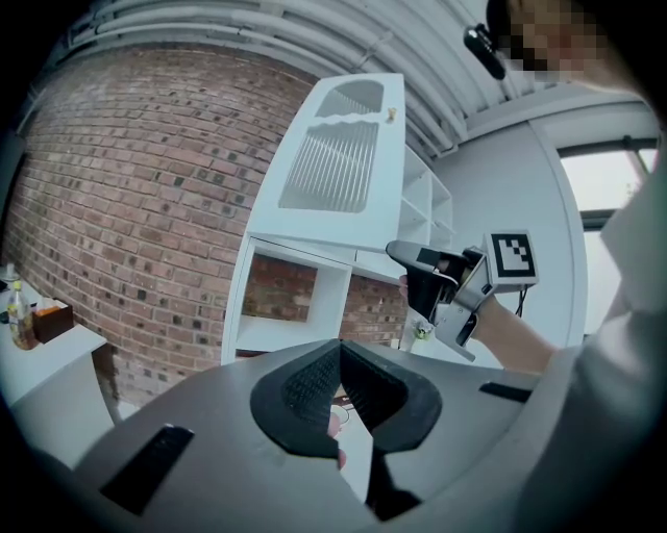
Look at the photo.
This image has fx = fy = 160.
[request] Looking at this photo, what's the depth of the spot at 334,281 in meters? No need to be exact.
[reply] ~0.50 metres.
[request] Which of these is closer to the viewer: the spot at 417,334 or the spot at 305,347?
[reply] The spot at 305,347.
[request] Can you estimate how far the spot at 428,179 is from the spot at 334,281 in meters? No need to be exact.
[reply] ~0.76 metres.
[request] Can you tell if the spot at 428,179 is closer to the camera than the spot at 381,308? True or false?
[reply] True.
[request] From this vantage point, how far off is the spot at 462,178 in meters? No need to be exact.
[reply] ~1.05 metres.
[request] At what distance from the camera does the spot at 304,330 appear in meters? No need to be exact.
[reply] ~0.51 metres.
